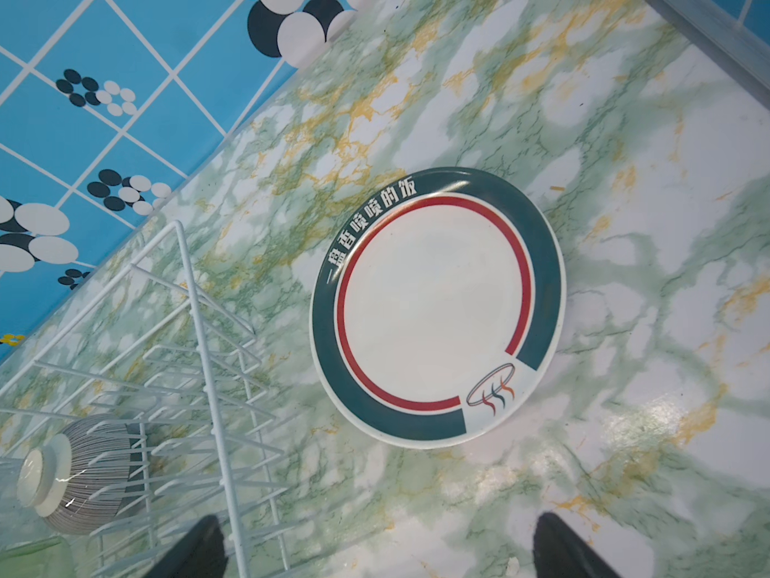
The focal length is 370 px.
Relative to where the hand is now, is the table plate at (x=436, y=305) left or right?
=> Right.
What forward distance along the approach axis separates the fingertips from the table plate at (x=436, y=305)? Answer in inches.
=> 7 in.
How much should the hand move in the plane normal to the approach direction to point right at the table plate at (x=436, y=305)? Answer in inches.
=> 2 in to the right and 1 in down.
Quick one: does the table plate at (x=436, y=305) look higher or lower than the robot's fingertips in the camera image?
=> Higher.
